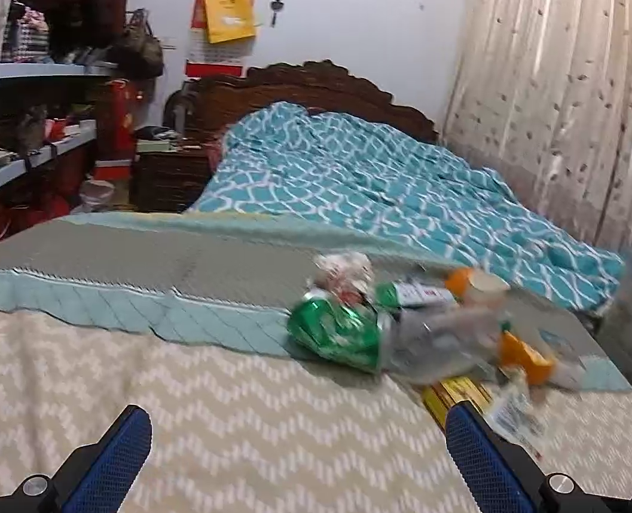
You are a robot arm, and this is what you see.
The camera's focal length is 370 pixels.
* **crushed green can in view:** Yes.
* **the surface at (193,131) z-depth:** 2.17 metres.
